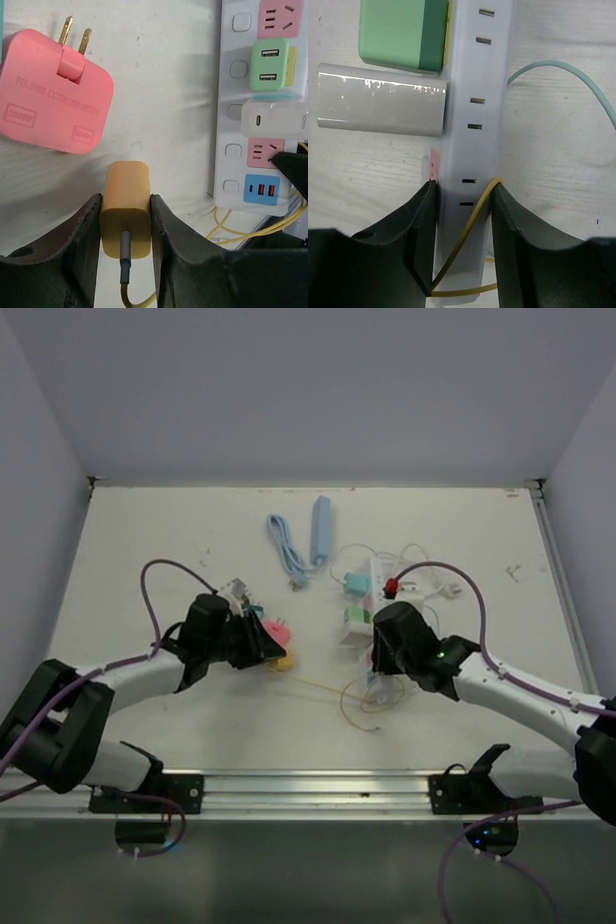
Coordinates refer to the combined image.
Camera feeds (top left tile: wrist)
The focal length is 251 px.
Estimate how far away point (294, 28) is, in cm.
20.9
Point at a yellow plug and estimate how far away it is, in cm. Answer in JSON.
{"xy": [124, 185], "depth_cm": 13.7}
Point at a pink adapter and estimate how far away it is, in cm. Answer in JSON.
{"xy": [51, 99], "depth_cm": 13.1}
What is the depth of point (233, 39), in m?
0.241
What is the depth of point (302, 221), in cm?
71.4
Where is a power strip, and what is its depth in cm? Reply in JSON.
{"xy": [233, 83], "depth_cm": 25.2}
